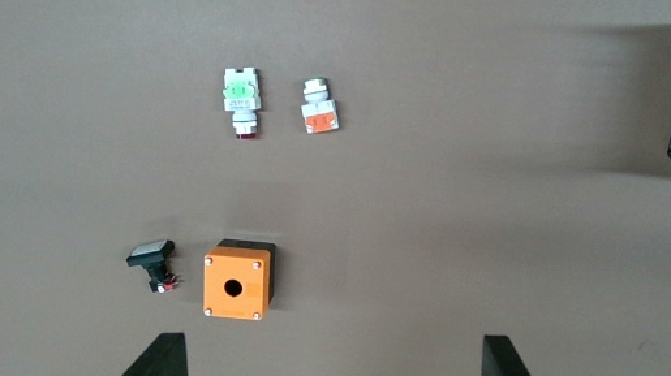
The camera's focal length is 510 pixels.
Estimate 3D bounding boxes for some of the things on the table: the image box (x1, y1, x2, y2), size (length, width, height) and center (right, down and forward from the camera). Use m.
orange box: [203, 239, 275, 320], [0.084, 0.080, 0.060], [-0.112, 0.108, 0.635] m
black electrical switch: [126, 239, 180, 293], [0.065, 0.047, 0.031], [-0.229, 0.101, 0.661] m

